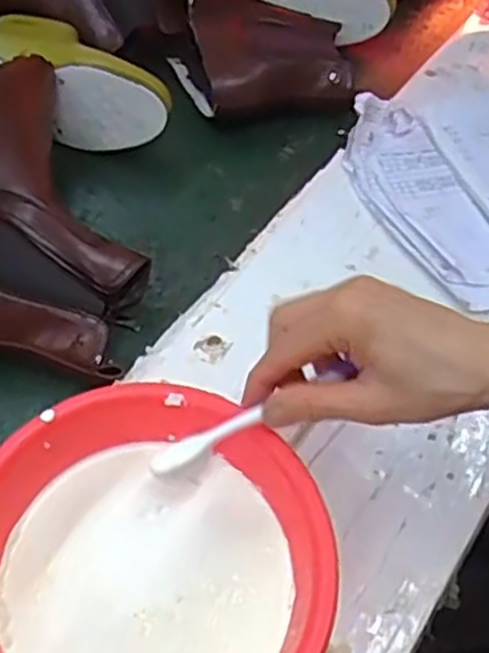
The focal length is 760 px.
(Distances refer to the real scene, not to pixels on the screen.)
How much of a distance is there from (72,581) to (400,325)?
22.4 centimetres

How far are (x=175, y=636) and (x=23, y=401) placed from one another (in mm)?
215

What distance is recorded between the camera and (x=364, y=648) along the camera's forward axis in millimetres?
444

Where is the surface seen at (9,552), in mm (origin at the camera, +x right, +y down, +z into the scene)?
(-131, 125, 430)

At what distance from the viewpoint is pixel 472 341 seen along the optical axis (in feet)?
1.279

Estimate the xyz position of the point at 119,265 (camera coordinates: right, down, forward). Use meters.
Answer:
(-0.095, -0.046, 0.569)

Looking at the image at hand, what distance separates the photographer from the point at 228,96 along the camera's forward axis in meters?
0.698

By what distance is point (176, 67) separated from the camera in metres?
0.772

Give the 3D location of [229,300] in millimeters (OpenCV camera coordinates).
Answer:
(-11, -20, 567)

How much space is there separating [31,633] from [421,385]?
24.0cm

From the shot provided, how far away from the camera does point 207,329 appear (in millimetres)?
551

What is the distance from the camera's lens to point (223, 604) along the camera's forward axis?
420 millimetres

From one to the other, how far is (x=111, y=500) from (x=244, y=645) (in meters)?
0.108

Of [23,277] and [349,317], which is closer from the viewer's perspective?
[349,317]

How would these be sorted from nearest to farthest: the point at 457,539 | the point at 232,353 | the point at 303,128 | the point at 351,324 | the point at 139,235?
the point at 351,324
the point at 457,539
the point at 232,353
the point at 139,235
the point at 303,128

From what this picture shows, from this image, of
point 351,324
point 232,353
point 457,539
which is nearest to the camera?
point 351,324

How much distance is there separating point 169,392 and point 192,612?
0.118 meters

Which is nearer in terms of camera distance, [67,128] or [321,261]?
[321,261]

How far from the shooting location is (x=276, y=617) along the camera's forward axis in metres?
0.415

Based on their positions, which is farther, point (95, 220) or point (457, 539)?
point (95, 220)

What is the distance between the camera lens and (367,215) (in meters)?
0.621

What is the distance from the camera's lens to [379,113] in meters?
0.673

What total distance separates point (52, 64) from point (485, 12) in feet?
1.530
